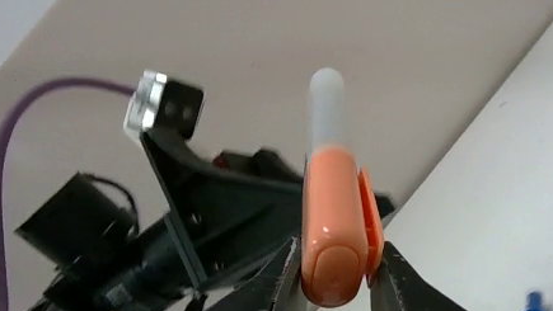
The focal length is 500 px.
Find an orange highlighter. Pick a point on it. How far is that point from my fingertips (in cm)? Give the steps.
Where the fingertips would meet: at (337, 250), depth: about 14.9 cm
Orange highlighter: at (343, 236), depth: about 12.1 cm
Ahead = object depth - fingertip depth = 12.1 - 14.9 = -2.8 cm
Right of the fingertips: about 0.1 cm
Down from the fingertips: about -0.7 cm
Distance = sqrt(ahead^2 + right^2 + down^2) = sqrt((-2.8)^2 + 0.1^2 + (-0.7)^2) = 2.9 cm
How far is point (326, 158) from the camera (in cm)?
14.9
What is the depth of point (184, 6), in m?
0.651
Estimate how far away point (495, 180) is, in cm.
64.7
